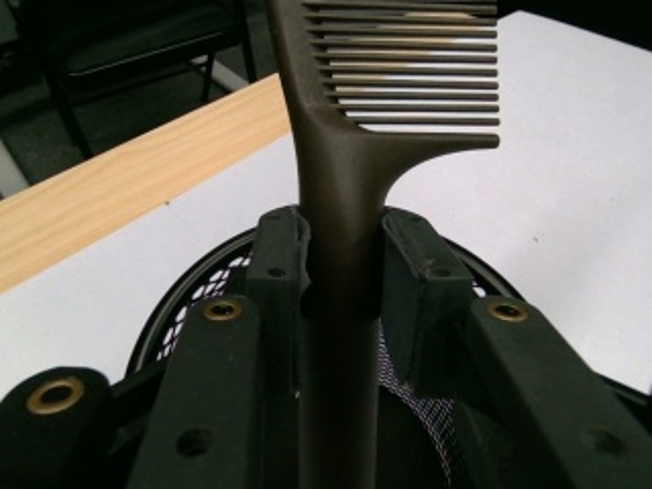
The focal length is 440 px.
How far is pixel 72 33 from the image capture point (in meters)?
0.861

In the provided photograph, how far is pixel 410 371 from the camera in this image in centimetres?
8.5

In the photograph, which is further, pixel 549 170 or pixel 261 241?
pixel 549 170

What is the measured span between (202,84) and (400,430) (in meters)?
1.536

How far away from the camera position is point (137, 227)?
0.803 feet

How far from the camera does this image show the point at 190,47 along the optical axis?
2.982ft

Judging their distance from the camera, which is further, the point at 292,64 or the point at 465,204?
the point at 465,204

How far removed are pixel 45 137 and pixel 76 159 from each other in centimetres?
17.3

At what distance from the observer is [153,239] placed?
0.239 m

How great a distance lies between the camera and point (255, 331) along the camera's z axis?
69 mm

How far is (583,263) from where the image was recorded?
0.235 metres

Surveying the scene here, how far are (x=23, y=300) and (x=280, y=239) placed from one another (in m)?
0.186

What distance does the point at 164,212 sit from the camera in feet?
0.827

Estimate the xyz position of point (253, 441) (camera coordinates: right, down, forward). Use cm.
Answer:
(-0.8, 2.3, 5.0)

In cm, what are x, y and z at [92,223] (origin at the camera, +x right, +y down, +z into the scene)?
(-14.7, -1.3, 27.2)

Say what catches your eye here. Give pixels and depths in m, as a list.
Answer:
- dark brown comb (341,204): 0.101 m

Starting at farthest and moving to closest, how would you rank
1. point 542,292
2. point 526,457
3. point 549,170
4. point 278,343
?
point 549,170 → point 542,292 → point 278,343 → point 526,457

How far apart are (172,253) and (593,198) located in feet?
0.806
